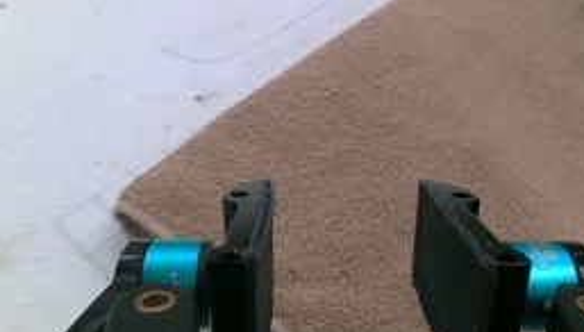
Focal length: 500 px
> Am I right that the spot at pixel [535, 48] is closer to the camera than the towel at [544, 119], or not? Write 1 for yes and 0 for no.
0
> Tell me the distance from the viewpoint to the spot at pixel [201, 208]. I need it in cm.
About 20.7cm.
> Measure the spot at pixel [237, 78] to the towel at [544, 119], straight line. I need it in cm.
About 17.3cm.
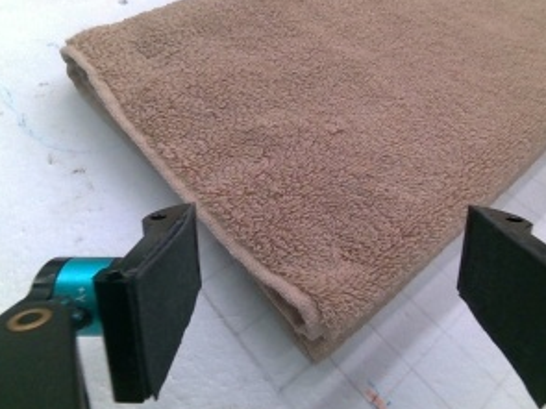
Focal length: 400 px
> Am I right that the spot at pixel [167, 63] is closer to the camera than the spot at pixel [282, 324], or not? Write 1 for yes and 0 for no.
0
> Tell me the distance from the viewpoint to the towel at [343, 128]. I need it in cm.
About 17.1cm.
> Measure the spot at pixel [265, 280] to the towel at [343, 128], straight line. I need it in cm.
About 7.9cm.
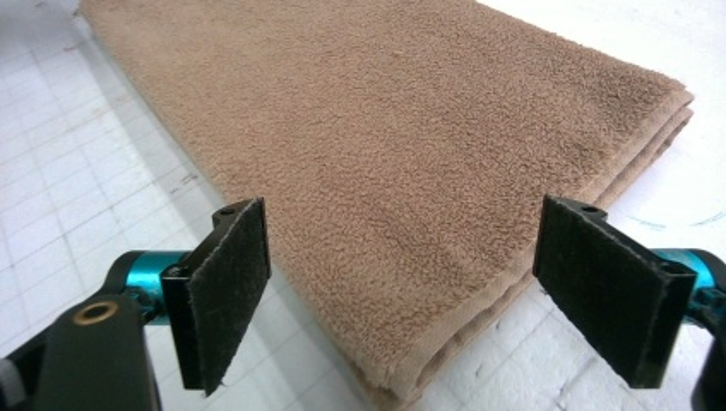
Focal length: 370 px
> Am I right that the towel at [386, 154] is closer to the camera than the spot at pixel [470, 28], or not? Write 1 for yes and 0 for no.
1
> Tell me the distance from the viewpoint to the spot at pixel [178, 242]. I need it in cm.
About 17.4cm.
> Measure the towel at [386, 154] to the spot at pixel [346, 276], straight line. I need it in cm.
About 5.9cm.
